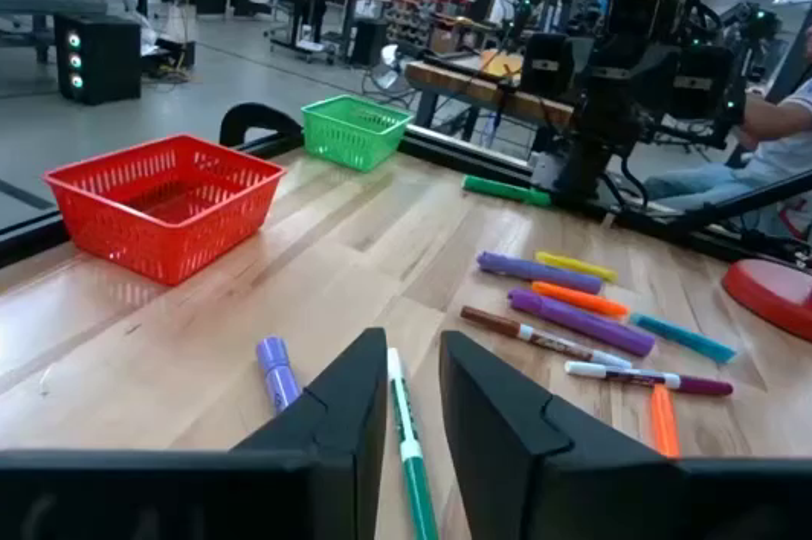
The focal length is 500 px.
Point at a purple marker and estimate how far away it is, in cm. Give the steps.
Position in the image: (551, 310)
Edges: (509, 293), (651, 348)
Size in the image = √((651 − 509)² + (348 − 293)²) = 152 px
True size ≈ 12.5 cm
Distance = focal length × true size ÷ size in the image = 500 × 12.5 ÷ 152 = 41.1 cm
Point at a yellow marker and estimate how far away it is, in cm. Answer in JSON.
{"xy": [562, 263], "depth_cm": 52.4}
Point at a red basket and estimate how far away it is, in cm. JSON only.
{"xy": [165, 202], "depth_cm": 44.8}
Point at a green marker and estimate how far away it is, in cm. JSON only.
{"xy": [415, 478], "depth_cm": 24.5}
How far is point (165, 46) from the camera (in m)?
4.272
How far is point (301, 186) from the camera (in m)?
0.569
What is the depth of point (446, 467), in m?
0.268
